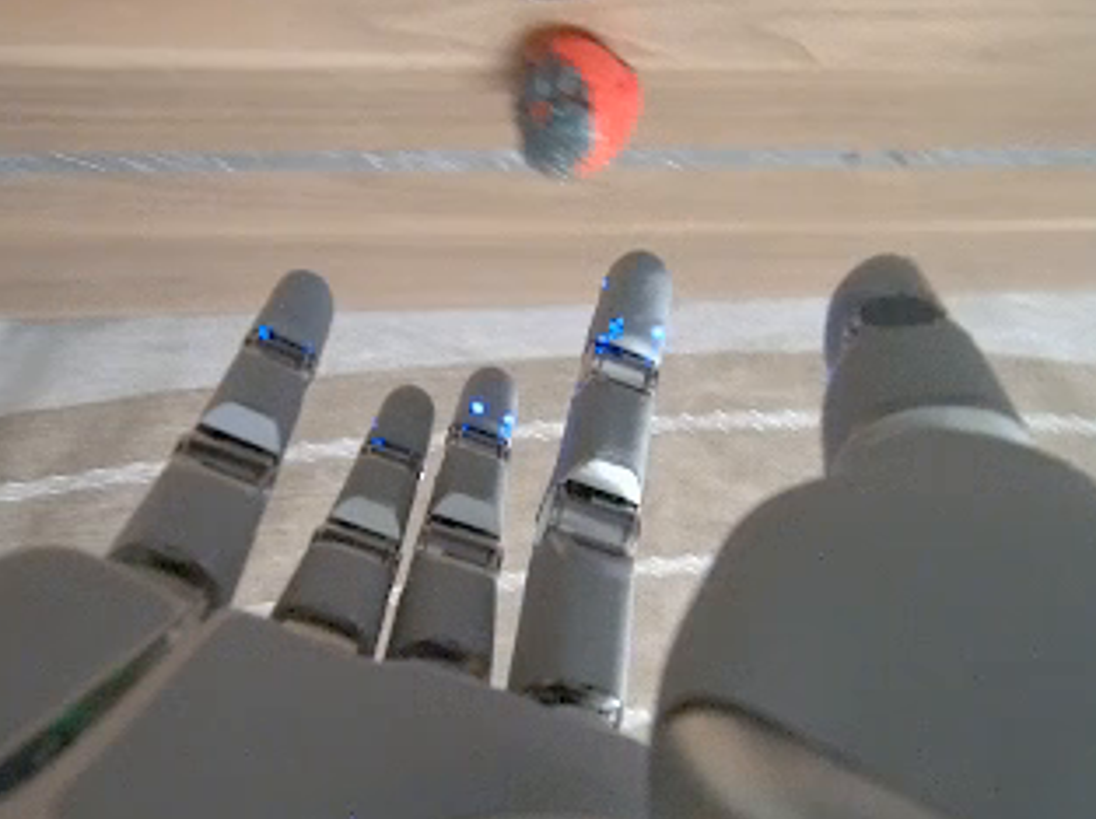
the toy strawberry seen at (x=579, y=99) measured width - 4.7 centimetres
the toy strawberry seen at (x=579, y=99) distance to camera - 25.7 centimetres
